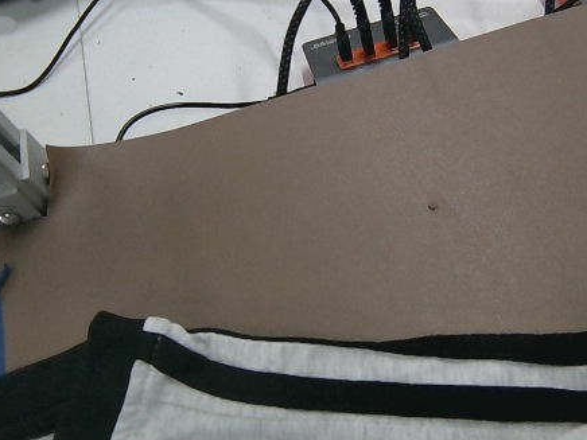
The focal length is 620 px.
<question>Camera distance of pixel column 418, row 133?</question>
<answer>Depth: 0.271 meters.</answer>
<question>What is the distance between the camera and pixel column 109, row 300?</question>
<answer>0.257 meters, roughly.</answer>
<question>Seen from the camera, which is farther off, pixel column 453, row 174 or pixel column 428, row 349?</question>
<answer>I think pixel column 453, row 174.</answer>
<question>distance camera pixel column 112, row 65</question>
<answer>Approximately 0.467 meters.</answer>
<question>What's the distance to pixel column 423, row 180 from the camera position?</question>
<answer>Depth: 0.260 meters.</answer>
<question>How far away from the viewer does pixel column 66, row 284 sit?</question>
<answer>Looks like 0.263 meters.</answer>
